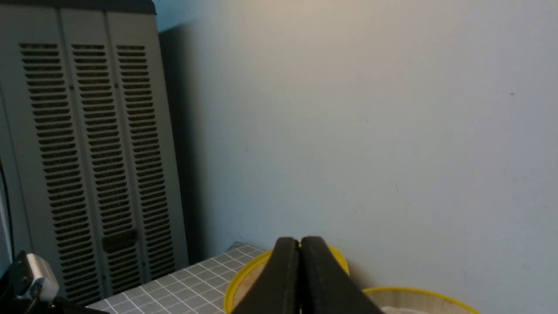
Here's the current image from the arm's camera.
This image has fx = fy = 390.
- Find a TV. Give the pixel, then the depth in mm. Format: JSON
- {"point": null, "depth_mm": null}
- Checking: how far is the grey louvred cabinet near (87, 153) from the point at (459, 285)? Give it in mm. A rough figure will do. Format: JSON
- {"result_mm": 711}
